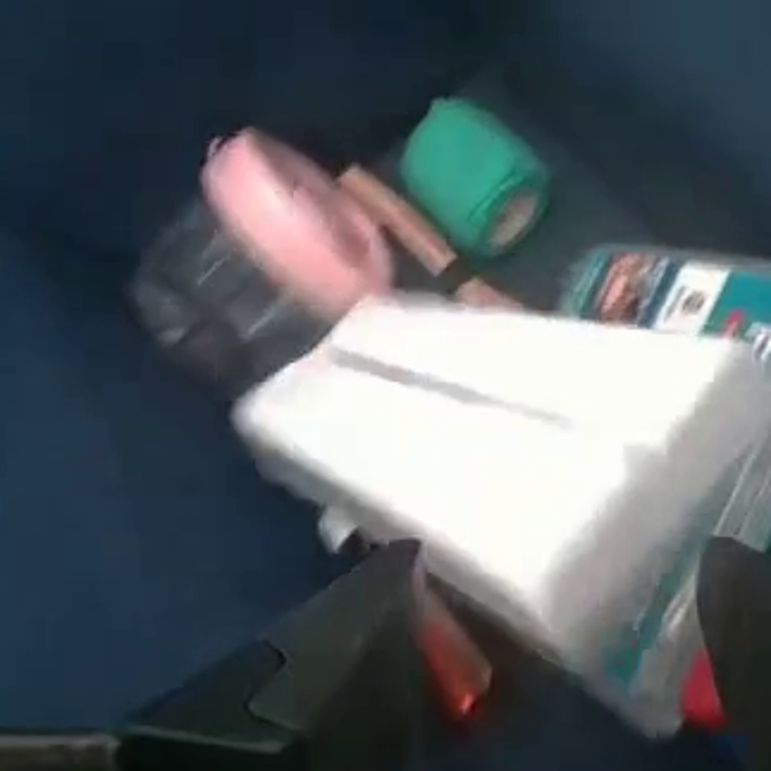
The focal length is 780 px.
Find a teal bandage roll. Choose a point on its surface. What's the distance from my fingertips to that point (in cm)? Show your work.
Where the fingertips would meet: at (563, 567), depth ~ 10.9 cm
Teal bandage roll: at (471, 170), depth ~ 29.0 cm
Ahead = object depth - fingertip depth = 29.0 - 10.9 = 18.1 cm
Right of the fingertips ~ -1.7 cm
Down from the fingertips ~ -11.7 cm
Straight-line distance = sqrt(ahead**2 + right**2 + down**2) = sqrt(18.1**2 + (-1.7)**2 + (-11.7)**2) = 21.6 cm
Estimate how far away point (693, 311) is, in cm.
22.6
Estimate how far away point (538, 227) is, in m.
0.343
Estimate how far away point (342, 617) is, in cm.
7.9
